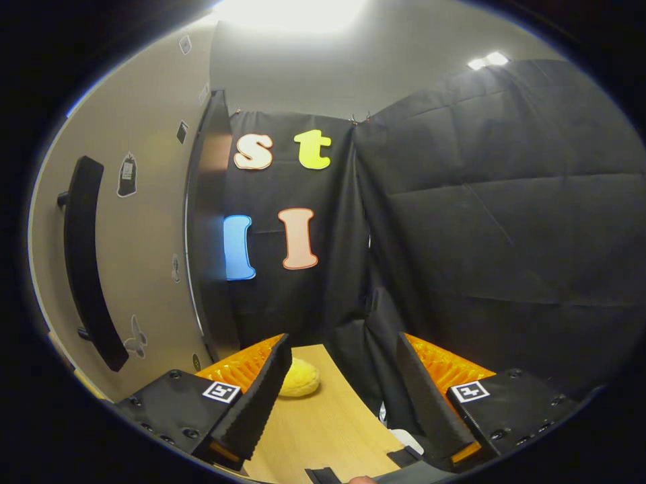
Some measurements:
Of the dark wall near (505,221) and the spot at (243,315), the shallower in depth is the dark wall near (505,221).
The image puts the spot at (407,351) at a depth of 10.9 cm.
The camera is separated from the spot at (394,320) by 80.1 cm.
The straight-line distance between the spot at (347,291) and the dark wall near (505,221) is 72.8 cm.
